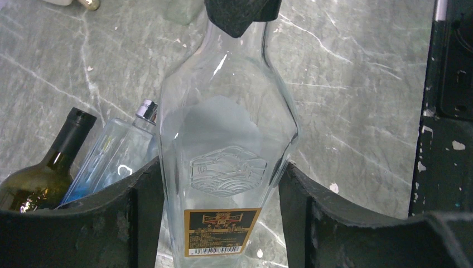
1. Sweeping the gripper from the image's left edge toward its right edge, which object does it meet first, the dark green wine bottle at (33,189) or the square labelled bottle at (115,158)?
the dark green wine bottle
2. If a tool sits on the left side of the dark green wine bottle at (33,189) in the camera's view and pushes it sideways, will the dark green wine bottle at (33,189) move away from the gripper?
no
